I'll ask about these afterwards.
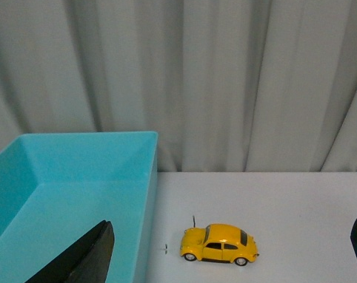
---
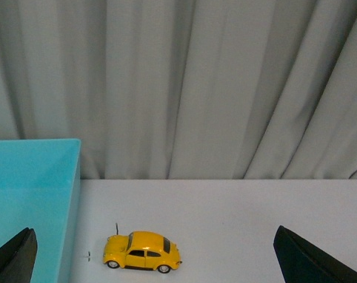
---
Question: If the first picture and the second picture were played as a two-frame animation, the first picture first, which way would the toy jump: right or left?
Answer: Left.

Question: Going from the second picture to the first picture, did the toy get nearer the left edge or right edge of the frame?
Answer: Right edge.

